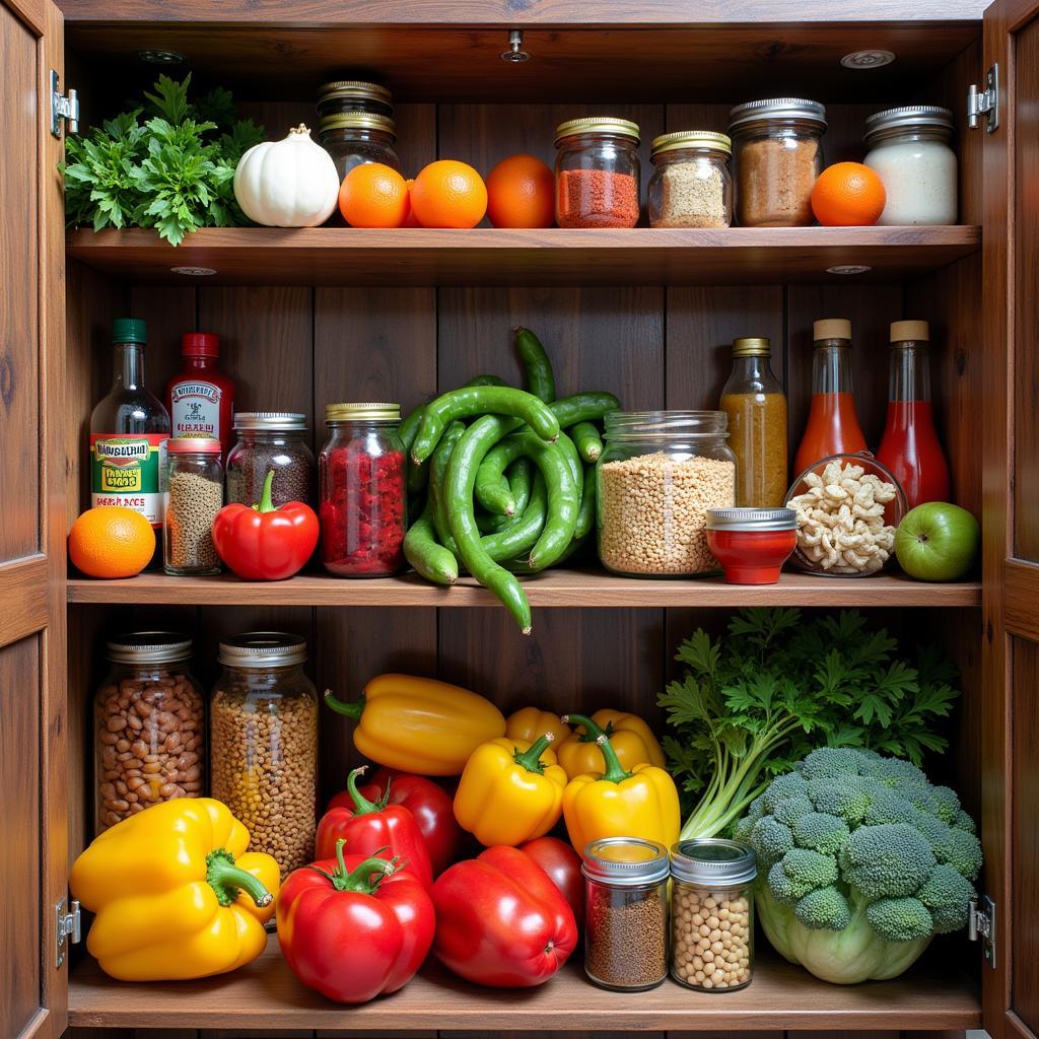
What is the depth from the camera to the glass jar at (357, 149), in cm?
132.7
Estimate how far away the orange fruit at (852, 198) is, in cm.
122.7
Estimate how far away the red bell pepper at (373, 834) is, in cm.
129.6
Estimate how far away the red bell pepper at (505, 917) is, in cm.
118.4
